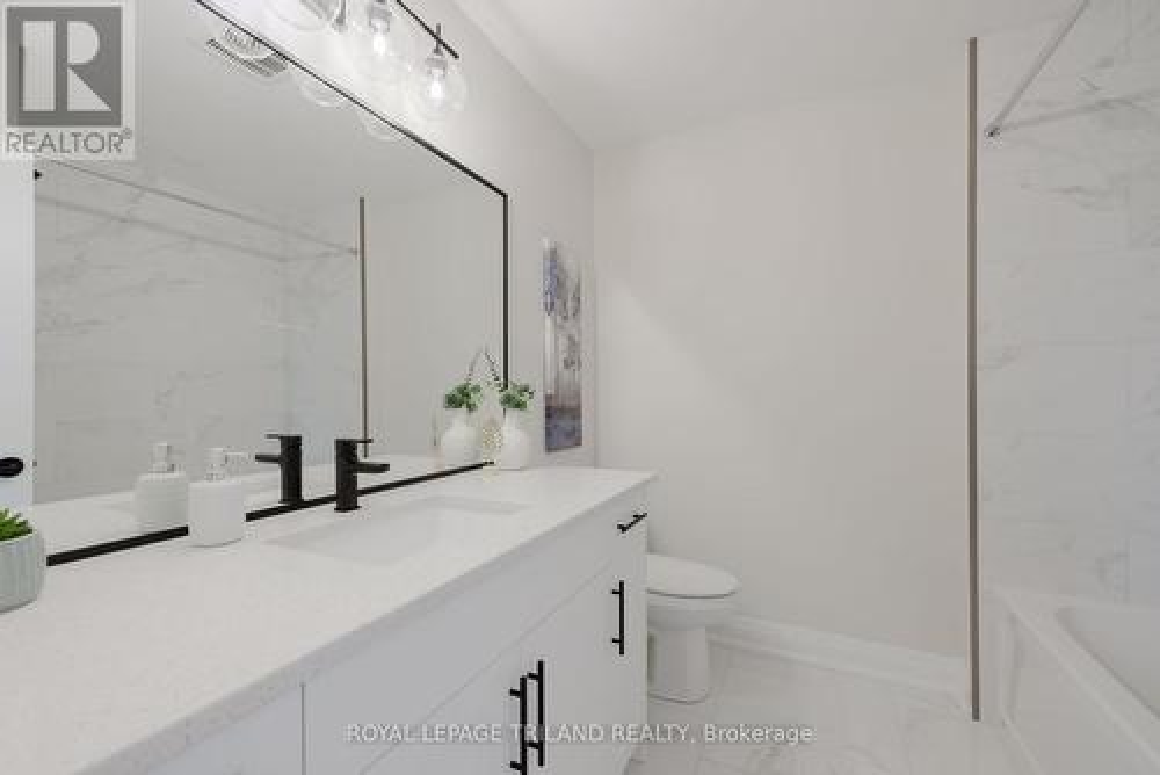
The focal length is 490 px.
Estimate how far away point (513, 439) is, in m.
1.671
